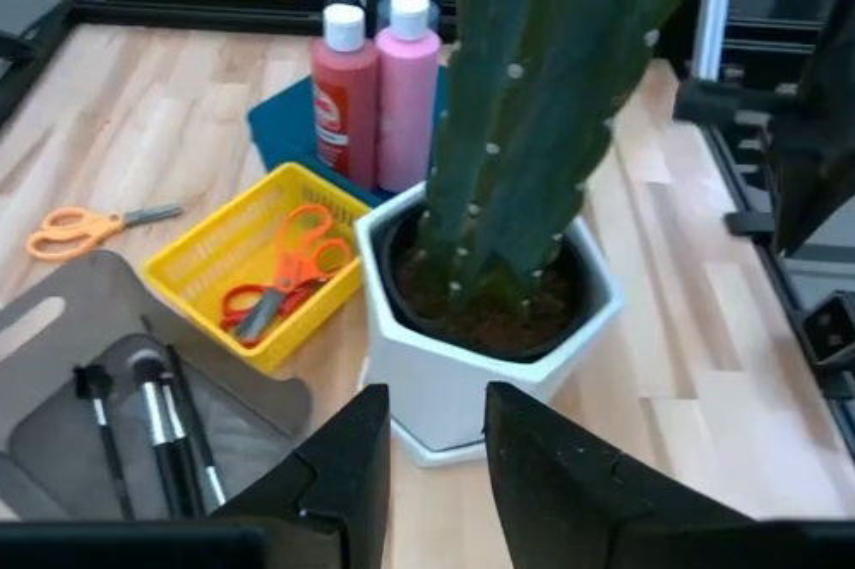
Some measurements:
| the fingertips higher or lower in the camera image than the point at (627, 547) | higher |
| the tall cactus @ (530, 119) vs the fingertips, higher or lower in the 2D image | higher |
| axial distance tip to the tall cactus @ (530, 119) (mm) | 102 |
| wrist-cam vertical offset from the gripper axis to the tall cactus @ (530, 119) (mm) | up 53 |
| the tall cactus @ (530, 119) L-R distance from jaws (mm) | right 36 |
